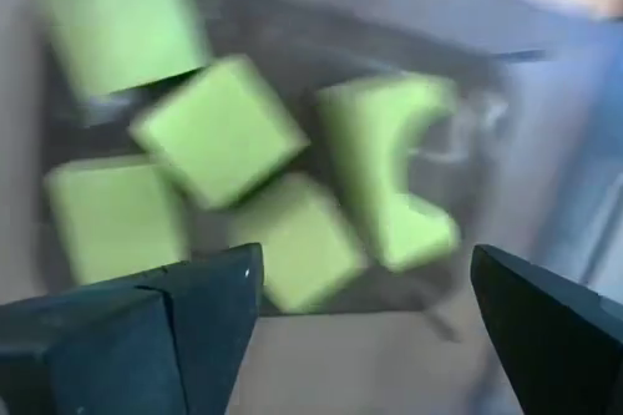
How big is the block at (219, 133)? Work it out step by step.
Real size ≈ 3.4 cm
Edges: (183, 86), (256, 183)
Apparent size = √((256 - 183)² + (183 - 86)²) = 121 px
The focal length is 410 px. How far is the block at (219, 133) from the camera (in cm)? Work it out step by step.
Depth = focal length · real size / apparent size = 410 · 3.4 / 121 = 11.5 cm
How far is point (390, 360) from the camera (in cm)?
19.5
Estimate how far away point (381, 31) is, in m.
0.14
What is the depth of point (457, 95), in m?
0.16
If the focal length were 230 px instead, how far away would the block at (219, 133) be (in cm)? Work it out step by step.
Depth = focal length · real size / apparent size = 230 · 3.4 / 121 = 6.5 cm
